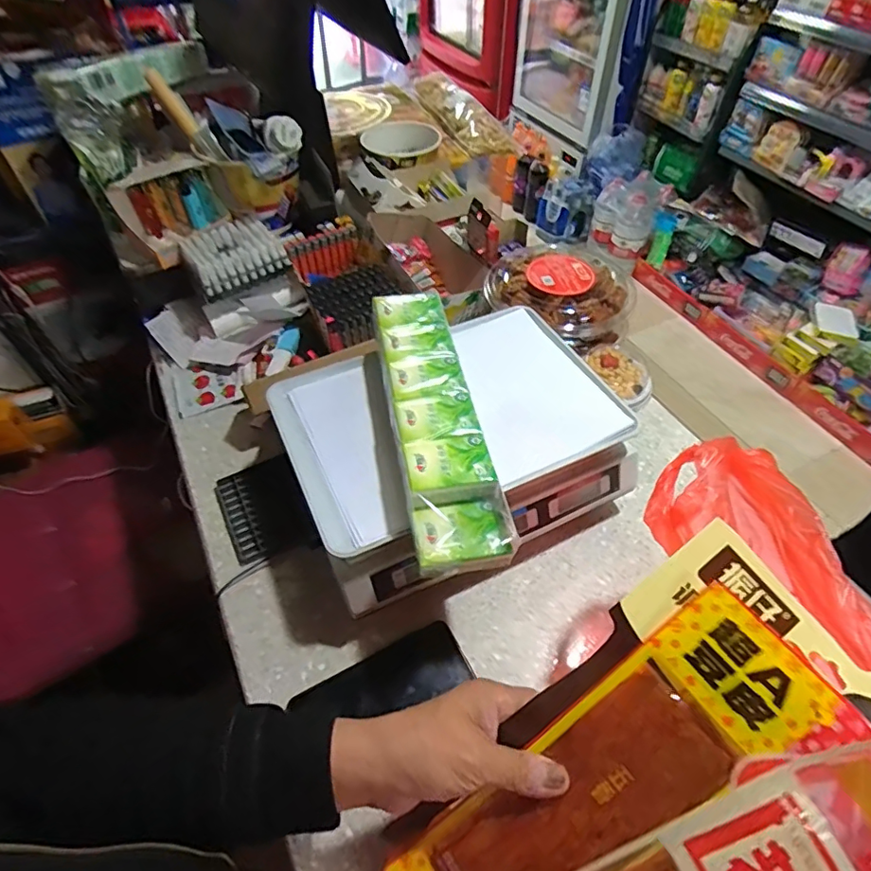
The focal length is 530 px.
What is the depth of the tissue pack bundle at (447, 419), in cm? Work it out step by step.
Edges: (417, 293), (473, 569)
Physical size ≈ 26.9 cm
Size in the image = √((473 − 417)² + (569 − 293)²) = 282 px
Distance = focal length × physical size / size in the image = 530 × 26.9 / 282 = 50.6 cm
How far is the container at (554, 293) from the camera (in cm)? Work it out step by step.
Edges: (492, 266), (625, 332)
Physical size ≈ 20.8 cm
Size in the image = √((625 − 492)² + (332 − 266)²) = 148 px
Distance = focal length × physical size / size in the image = 530 × 20.8 / 148 = 74.5 cm
